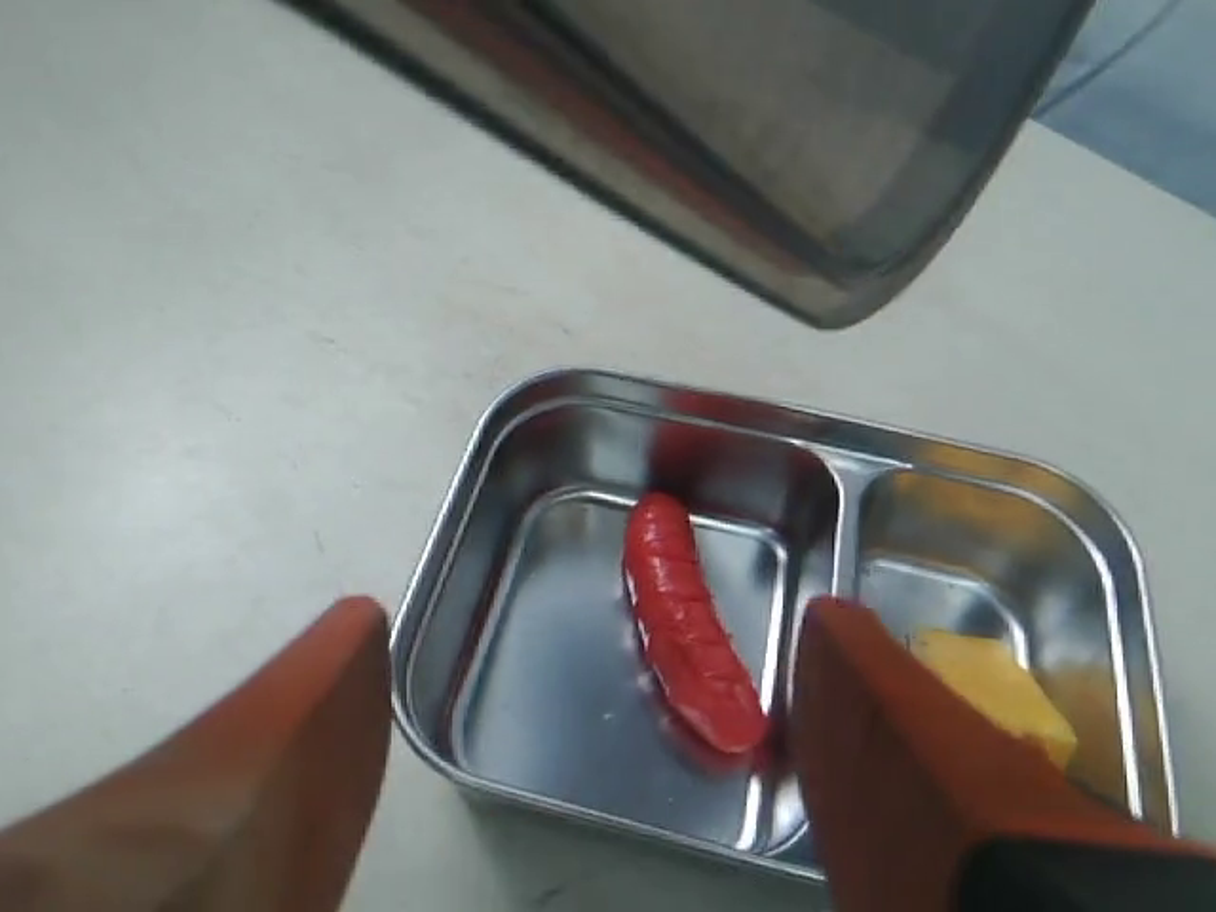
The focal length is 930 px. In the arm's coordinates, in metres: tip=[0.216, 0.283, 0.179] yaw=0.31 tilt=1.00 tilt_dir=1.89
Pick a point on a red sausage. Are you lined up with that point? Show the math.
Red sausage: at (707, 684)
Where the gripper would land if lowered straight down: below the picture
Gap right in the picture ~ 0.035 m
Gap up in the picture ~ 0.078 m
Picture right, in the arm's axes = (cos(yaw), sin(yaw)) = (cos(0.31), sin(0.31)) = (0.952, 0.305)
Picture up, in the arm's axes = (-sin(yaw), cos(yaw)) = (-0.305, 0.952)
Move = gap right * picture right + gap up * picture up = 0.035 * (0.952, 0.305) + 0.078 * (-0.305, 0.952) = (0.010, 0.085) m
Target = tip + move = (0.216, 0.283) + (0.010, 0.085) = (0.226, 0.368) m
Distance to move = sqrt(0.010**2 + 0.085**2) = 0.086 m
Lined up (within 0.02 m)? 0.086 >= 0.02, so no
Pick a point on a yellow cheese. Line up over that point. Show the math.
Yellow cheese: at (977, 665)
Where the gripper would land if lowered straight down: below the picture
Gap right in the picture ~ 0.125 m
Gap up in the picture ~ 0.085 m
Picture right, in the arm's axes = (cos(yaw), sin(yaw)) = (cos(0.31), sin(0.31)) = (0.952, 0.305)
Picture up, in the arm's axes = (-sin(yaw), cos(yaw)) = (-0.305, 0.952)
Move = gap right * picture right + gap up * picture up = 0.125 * (0.952, 0.305) + 0.085 * (-0.305, 0.952) = (0.093, 0.119) m
Target = tip + move = (0.216, 0.283) + (0.093, 0.119) = (0.309, 0.402) m
Distance to move = sqrt(0.093**2 + 0.119**2) = 0.151 m
Lined up to begin with (within 0.02 m)? 0.151 >= 0.02, so no
